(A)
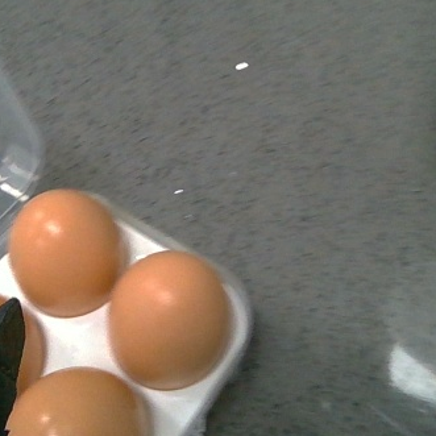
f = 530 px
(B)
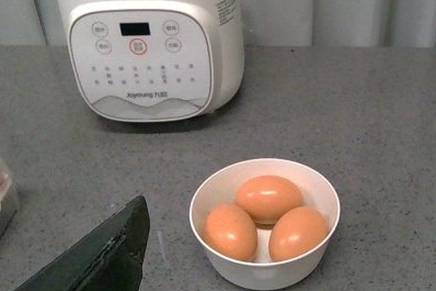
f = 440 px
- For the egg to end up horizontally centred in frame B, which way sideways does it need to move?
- left
